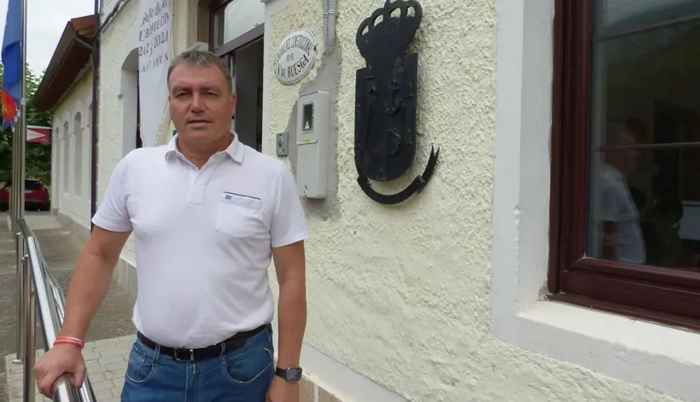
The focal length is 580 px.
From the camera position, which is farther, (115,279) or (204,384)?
(115,279)

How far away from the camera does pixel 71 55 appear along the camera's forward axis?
1020 centimetres

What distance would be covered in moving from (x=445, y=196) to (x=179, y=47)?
12.5ft

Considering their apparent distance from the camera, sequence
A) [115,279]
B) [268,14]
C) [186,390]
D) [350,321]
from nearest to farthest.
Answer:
[186,390], [350,321], [268,14], [115,279]

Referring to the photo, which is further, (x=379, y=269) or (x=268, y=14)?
(x=268, y=14)

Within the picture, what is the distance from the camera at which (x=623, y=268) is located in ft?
5.79

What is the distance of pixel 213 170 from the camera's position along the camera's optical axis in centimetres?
169

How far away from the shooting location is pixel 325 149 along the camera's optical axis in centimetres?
286

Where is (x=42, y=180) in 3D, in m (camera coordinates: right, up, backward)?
(-15.15, 1.01, -28.99)

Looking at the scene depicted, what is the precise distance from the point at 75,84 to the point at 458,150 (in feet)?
41.3

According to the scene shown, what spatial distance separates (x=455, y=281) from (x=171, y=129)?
12.5 ft

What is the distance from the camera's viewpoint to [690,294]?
1582mm

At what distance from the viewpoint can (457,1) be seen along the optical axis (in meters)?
2.13

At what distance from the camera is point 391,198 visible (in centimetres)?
243

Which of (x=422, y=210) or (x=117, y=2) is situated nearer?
(x=422, y=210)

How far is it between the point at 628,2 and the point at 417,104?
0.83m

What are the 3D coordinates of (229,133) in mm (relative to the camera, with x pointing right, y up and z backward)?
(-361, 201, -1748)

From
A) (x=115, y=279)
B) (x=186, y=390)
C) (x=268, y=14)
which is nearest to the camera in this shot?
(x=186, y=390)

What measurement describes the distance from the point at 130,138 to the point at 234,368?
5.89 meters

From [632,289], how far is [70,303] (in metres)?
1.65

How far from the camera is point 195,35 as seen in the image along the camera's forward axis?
503 cm

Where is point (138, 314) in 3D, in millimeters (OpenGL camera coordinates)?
(-624, -336, -1733)

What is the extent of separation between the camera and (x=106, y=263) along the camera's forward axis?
1.78 m
